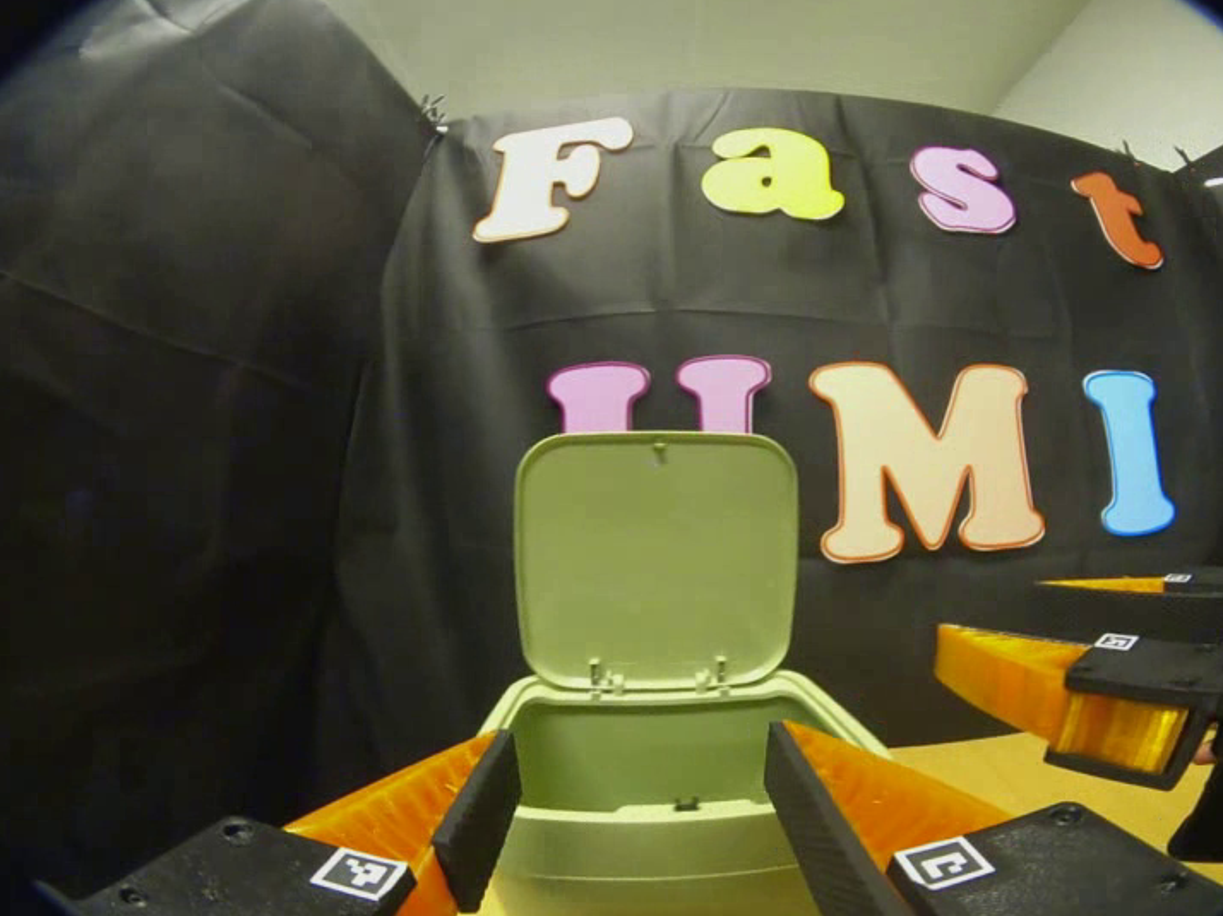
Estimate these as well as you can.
Q: How wide is the lid from the gripper's point of view?
A: 7.5 inches
